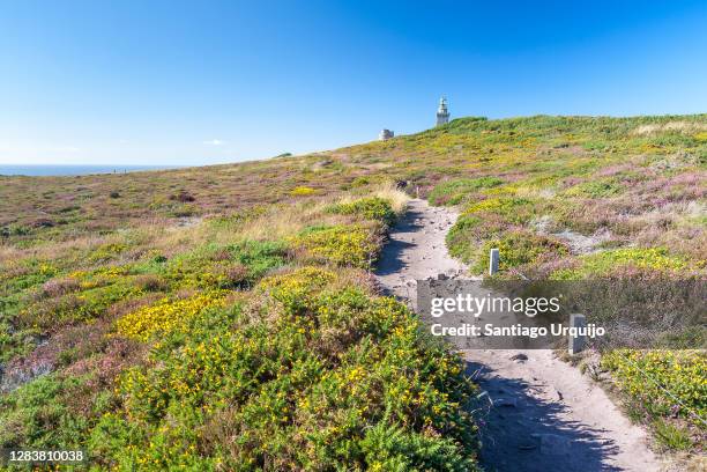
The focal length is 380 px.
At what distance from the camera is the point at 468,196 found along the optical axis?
875 inches

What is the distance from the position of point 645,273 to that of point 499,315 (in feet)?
10.3

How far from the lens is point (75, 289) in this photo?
10.9 m

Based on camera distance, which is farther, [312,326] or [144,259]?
[144,259]

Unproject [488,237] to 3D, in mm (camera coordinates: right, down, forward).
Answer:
(4820, 62, 13664)

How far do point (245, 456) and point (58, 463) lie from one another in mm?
2721

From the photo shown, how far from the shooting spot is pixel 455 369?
5297mm

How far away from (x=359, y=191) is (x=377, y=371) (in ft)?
77.9

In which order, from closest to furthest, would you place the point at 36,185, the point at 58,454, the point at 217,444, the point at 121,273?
the point at 217,444 < the point at 58,454 < the point at 121,273 < the point at 36,185

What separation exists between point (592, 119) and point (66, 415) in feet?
218

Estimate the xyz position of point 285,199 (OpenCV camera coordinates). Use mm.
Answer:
(-5328, -2869, 30078)

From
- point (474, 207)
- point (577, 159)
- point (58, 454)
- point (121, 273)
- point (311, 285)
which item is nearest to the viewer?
point (58, 454)

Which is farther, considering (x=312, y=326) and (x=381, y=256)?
(x=381, y=256)

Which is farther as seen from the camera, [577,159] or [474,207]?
[577,159]

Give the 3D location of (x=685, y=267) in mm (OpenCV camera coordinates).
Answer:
(7393, 707, 8492)

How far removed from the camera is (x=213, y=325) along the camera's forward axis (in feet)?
23.6

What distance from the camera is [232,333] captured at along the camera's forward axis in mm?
6578

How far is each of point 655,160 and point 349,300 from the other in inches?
1052

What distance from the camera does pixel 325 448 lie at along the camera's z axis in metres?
3.94

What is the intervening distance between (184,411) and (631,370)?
21.7 feet

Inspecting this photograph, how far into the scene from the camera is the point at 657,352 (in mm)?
6223

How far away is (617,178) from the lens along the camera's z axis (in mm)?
19969

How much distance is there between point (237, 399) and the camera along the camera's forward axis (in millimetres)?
5148
